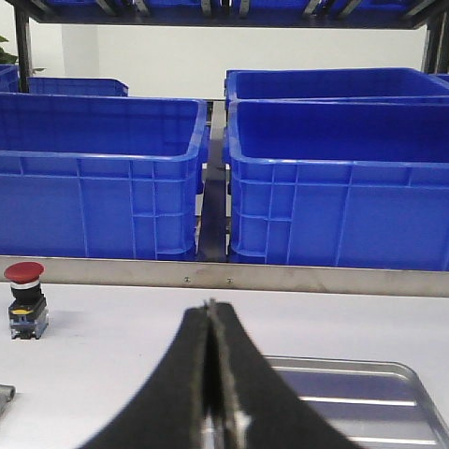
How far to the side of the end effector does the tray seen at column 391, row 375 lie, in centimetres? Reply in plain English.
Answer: Measured left/right from the fingertips, the tray seen at column 391, row 375 sits 17.3 cm to the right.
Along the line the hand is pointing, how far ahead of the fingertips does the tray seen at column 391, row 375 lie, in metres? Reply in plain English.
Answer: Along the gripper's pointing direction, the tray seen at column 391, row 375 lies ahead of the fingertips by 0.257 m.
